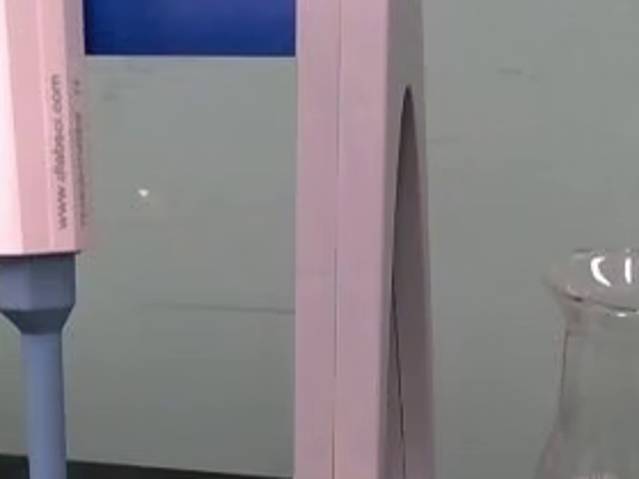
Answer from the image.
What's the range from the camera to the surface at (136, 432)?
=> 75.0 centimeters.
What's the distance from my viewpoint to the surface at (230, 156)?
=> 65.3 centimeters.
Quick one: depth of the surface at (49, 118)?
=> 20.4 centimeters.
Taking depth into account, what's the distance between the surface at (136, 432) and the surface at (198, 115)?
=> 27.3 centimeters.
please estimate depth for the surface at (550, 101)
=> 57.9 centimeters.
I'm checking: the surface at (459, 170) further than 30 centimeters from the camera?
=> Yes.
